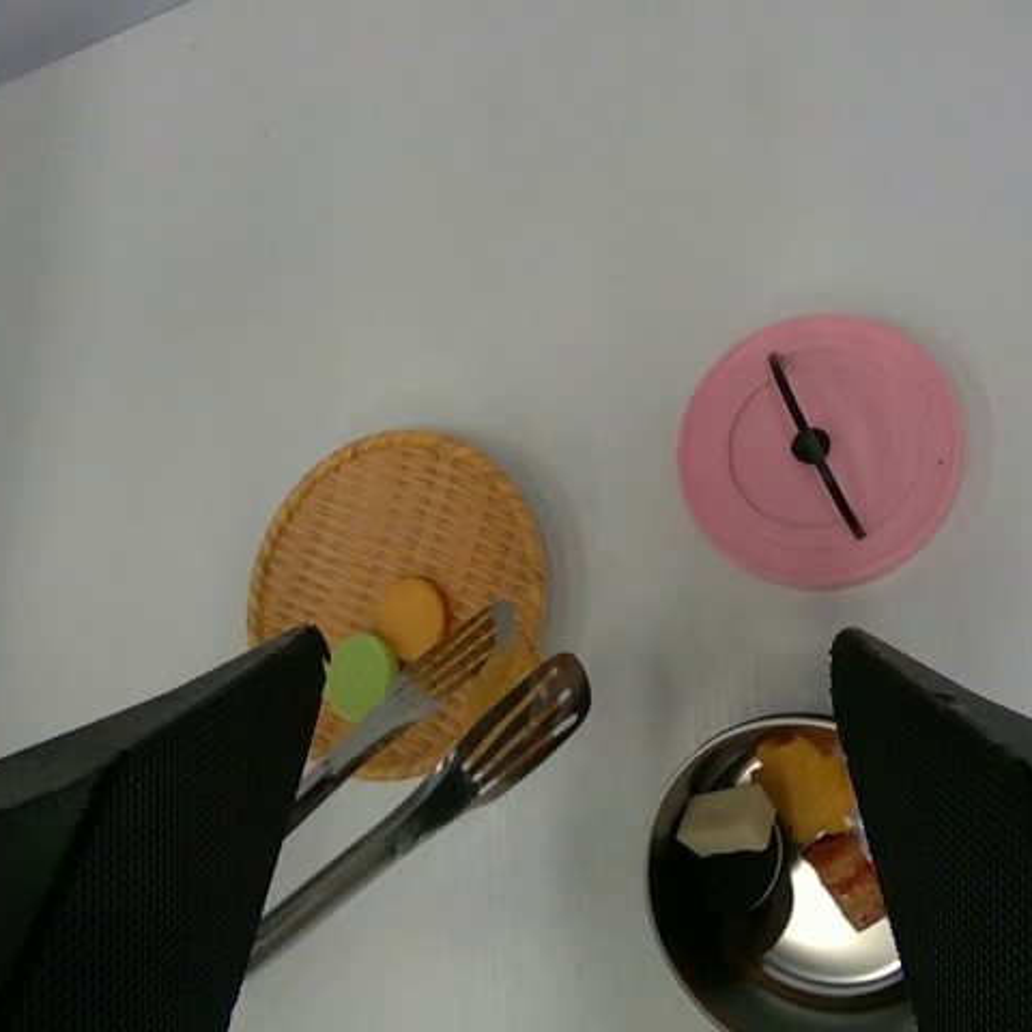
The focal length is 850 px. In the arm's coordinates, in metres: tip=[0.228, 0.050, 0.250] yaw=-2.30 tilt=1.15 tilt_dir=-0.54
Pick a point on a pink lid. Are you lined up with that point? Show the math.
Pink lid: at (865, 385)
Going straight down, the gripper lands at: (783, 693)
Offset right in the picture ≈ 0.044 m
Offset up in the picture ≈ 0.132 m
Picture right, in the arm's axes = (cos(yaw), sin(yaw)) = (cos(-2.30), sin(-2.30)) = (-0.666, -0.746)
Picture up, in the arm's axes = (-sin(yaw), cos(yaw)) = (0.746, -0.666)
Move = offset right · picture right + offset up · picture up = 0.044 · (-0.666, -0.746) + 0.132 · (0.746, -0.666) = (0.069, -0.121) m
Goal = tip + move = (0.228, 0.050) + (0.069, -0.121) = (0.297, -0.071) m
Length of the move = √(0.069² + (-0.121)²) = 0.139 m
Lined up (within 0.02 m)? 0.139 ≥ 0.02, so no
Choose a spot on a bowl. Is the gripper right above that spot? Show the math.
Bowl: at (828, 977)
Going straight down, the gripper lands at: (783, 693)
Offset right in the picture ≈ 0.014 m
Offset up in the picture ≈ -0.112 m
Picture right, in the arm's axes = (cos(yaw), sin(yaw)) = (cos(-2.30), sin(-2.30)) = (-0.666, -0.746)
Picture up, in the arm's axes = (-sin(yaw), cos(yaw)) = (0.746, -0.666)
Move = offset right · picture right + offset up · picture up = 0.014 · (-0.666, -0.746) + (-0.112) · (0.746, -0.666) = (-0.093, 0.064) m
Goal = tip + move = (0.228, 0.050) + (-0.093, 0.064) = (0.135, 0.114) m
Length of the move = √((-0.093)² + 0.064²) = 0.113 m
Lined up (within 0.02 m)? 0.113 ≥ 0.02, so no
